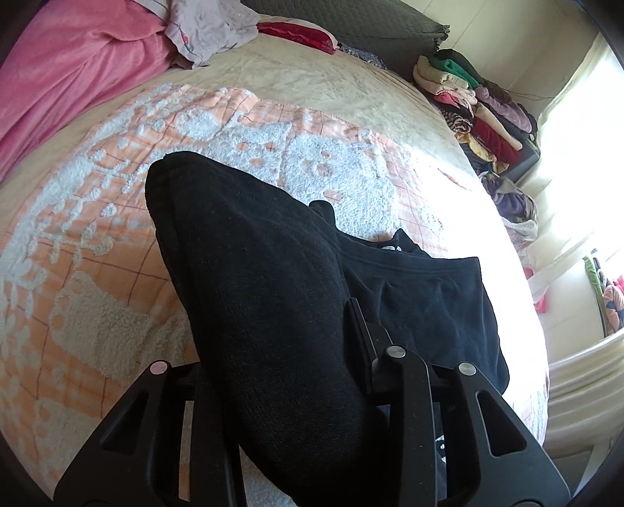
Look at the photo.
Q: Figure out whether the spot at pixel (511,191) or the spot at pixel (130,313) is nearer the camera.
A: The spot at pixel (130,313) is the nearer one.
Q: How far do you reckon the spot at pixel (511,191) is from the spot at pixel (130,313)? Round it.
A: My estimate is 69 inches.
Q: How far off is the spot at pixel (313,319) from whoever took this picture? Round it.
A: The spot at pixel (313,319) sits about 3 inches away.
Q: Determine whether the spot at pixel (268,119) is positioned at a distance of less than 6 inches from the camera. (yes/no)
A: No.
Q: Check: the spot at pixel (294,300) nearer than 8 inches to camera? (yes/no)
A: Yes.
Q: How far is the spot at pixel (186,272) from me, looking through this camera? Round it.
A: Close to 3 inches.
